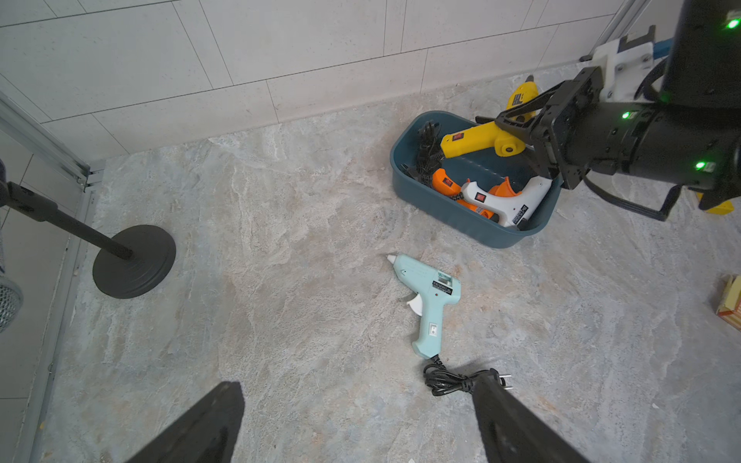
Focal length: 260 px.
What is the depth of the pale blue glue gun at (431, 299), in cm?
35.0
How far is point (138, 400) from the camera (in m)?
0.316
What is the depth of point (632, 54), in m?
0.245
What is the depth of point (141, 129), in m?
0.483
